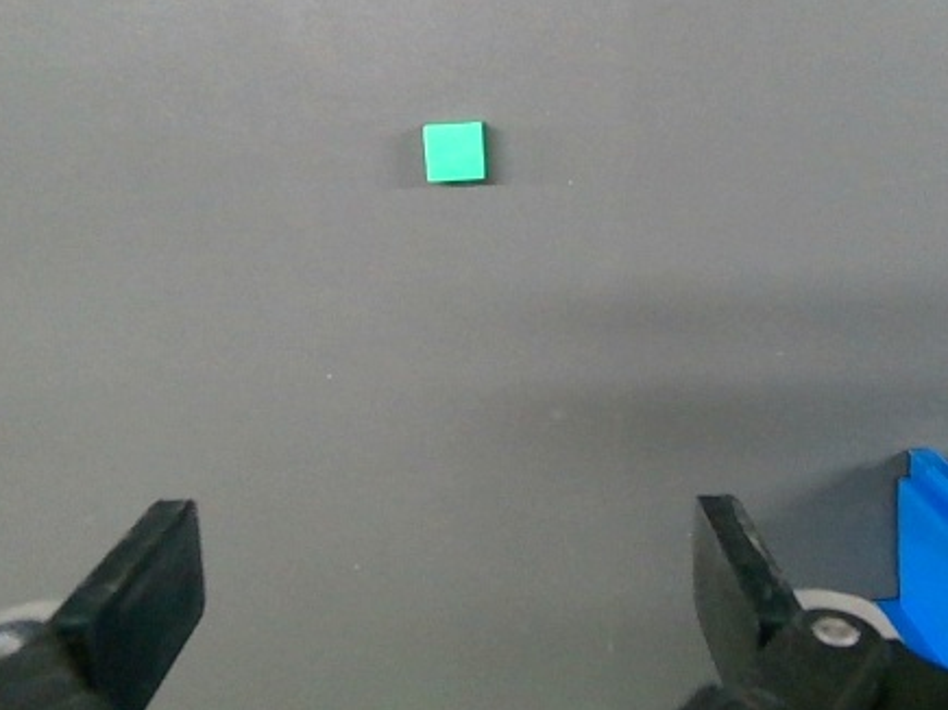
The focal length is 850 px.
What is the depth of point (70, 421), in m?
0.59
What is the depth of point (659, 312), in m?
0.57
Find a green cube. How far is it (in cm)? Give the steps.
Position in the image: (456, 151)
Opposite edges: (426, 152), (484, 152)
Span in the image = 484 - 426 = 58 px
True span ≈ 3.8 cm
Distance = focal length × true span / span in the image = 850 × 3.8 / 58 = 55.7 cm
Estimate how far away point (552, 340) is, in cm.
57.8
